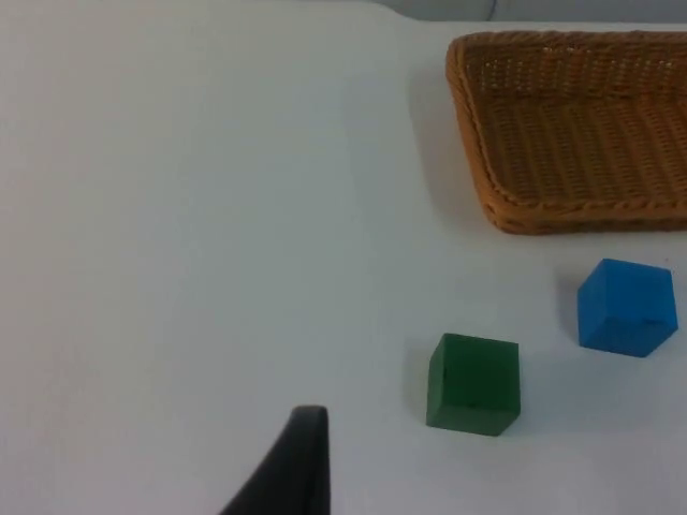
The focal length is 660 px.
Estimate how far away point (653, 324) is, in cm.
45.1
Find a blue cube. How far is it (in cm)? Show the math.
Location: (626, 299)
Edges: (620, 353), (635, 264)
Size in the image = √((635 − 620)² + (353 − 264)²) = 90 px
Real size ≈ 6.6 cm
Depth = focal length × real size / size in the image = 660 × 6.6 / 90 = 48.4 cm
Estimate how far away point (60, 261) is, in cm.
48.1
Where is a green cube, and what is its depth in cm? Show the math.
Location: (473, 392)
Edges: (468, 431), (481, 339)
Size in the image = √((481 − 468)² + (431 − 339)²) = 93 px
Real size ≈ 6.3 cm
Depth = focal length × real size / size in the image = 660 × 6.3 / 93 = 44.7 cm
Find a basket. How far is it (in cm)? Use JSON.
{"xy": [573, 117], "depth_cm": 60.1}
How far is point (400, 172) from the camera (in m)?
0.561
